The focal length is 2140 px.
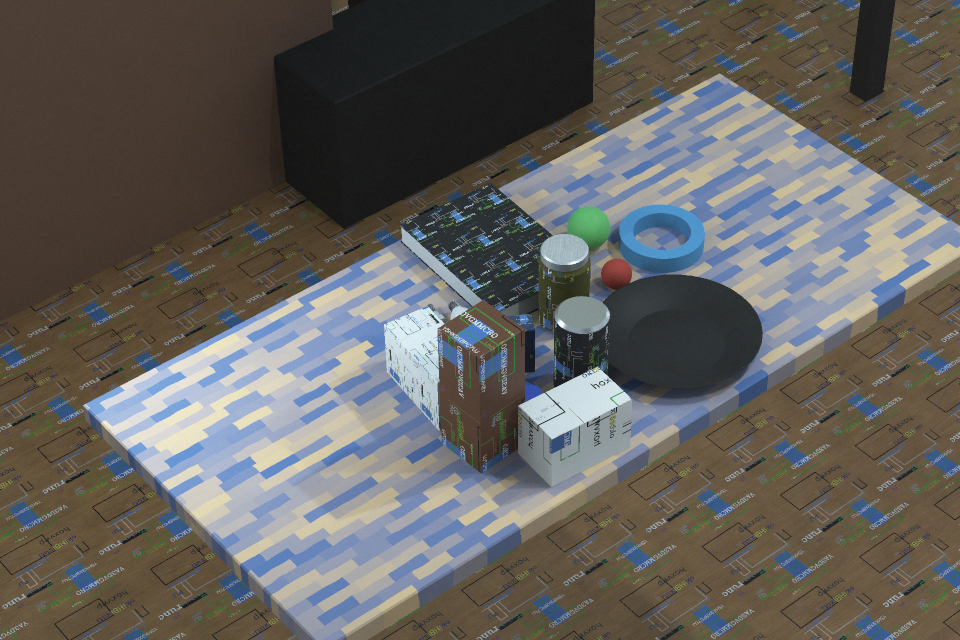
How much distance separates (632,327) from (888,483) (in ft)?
4.060

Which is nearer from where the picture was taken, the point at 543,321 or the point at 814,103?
the point at 543,321

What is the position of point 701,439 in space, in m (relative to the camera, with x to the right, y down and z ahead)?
(0.400, 0.216, 3.872)

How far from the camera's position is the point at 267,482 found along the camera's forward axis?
8.249 ft

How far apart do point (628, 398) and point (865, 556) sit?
129.7cm

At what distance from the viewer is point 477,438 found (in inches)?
97.83

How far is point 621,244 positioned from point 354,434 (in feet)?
1.548

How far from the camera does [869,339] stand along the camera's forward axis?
13.333 ft

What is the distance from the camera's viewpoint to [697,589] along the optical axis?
11.835 ft

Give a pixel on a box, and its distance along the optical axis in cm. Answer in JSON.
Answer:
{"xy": [481, 384], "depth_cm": 242.4}

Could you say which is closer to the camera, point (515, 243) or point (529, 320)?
point (529, 320)

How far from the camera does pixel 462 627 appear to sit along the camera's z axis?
3.554 metres

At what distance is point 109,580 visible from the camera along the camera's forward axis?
3.644 meters

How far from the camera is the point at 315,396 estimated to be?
103.21 inches

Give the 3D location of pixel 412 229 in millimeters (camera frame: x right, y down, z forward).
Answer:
(-89, -119, 2812)

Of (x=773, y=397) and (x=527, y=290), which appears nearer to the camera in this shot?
(x=527, y=290)

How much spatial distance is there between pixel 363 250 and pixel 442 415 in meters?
1.790

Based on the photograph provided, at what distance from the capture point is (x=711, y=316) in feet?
8.893
